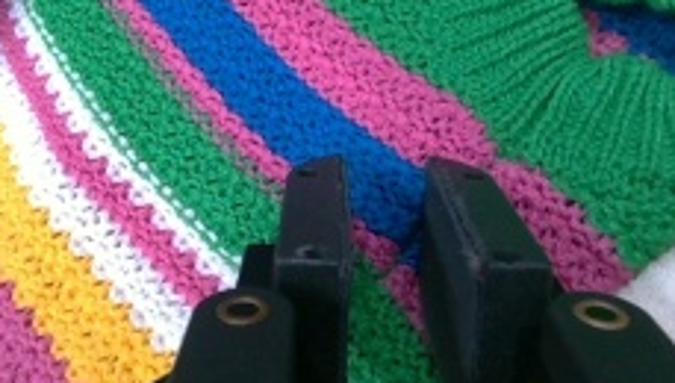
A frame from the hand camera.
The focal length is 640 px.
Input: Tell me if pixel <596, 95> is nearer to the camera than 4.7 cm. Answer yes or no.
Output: no
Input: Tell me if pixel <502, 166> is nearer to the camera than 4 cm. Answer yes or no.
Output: no
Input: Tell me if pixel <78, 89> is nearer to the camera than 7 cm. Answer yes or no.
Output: no
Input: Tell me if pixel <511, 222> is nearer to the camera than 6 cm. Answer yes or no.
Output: no
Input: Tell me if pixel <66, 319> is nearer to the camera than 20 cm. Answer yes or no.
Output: yes
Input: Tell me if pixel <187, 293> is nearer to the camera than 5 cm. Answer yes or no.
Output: no
